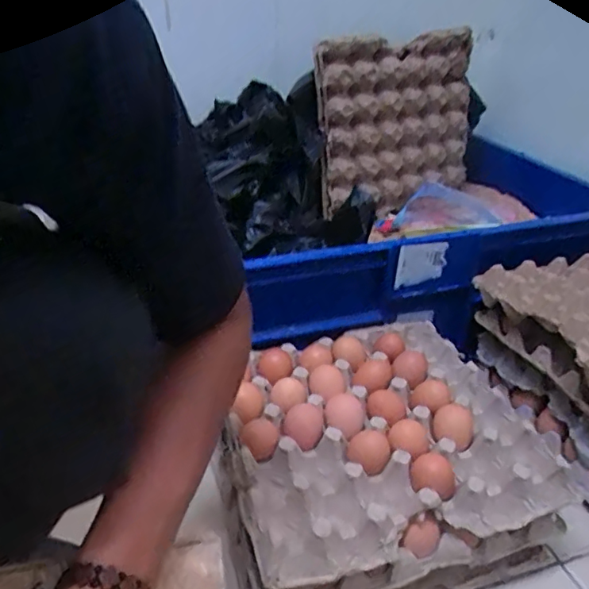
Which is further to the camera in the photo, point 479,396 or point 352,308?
point 352,308

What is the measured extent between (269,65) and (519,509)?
80.2cm

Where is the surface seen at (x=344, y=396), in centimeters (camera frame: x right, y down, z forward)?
(5.3, 10.8, 58.8)

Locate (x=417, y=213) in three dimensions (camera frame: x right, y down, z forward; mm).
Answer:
(221, -144, 993)

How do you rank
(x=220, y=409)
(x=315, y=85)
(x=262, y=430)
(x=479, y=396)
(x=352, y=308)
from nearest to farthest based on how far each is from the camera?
(x=220, y=409)
(x=262, y=430)
(x=479, y=396)
(x=352, y=308)
(x=315, y=85)

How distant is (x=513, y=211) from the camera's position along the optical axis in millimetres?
1029

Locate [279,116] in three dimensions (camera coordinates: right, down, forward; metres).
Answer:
(-0.022, -0.270, 0.840)

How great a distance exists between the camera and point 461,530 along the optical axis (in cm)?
49.6

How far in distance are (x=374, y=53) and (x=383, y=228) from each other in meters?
0.280

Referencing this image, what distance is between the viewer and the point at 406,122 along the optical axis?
0.960 meters

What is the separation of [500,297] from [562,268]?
0.140m

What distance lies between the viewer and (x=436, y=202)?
1.005m

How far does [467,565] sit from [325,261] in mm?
369

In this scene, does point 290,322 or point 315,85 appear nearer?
point 290,322

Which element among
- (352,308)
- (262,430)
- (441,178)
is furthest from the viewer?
(441,178)

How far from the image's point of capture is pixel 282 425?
57.1 centimetres

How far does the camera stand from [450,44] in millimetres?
964

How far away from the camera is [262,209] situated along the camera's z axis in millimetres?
795

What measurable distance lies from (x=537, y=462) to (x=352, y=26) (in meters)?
0.693

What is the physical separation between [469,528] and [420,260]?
342 millimetres

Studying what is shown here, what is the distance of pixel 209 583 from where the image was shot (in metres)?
0.351

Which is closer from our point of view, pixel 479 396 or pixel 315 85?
pixel 479 396

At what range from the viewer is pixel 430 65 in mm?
932
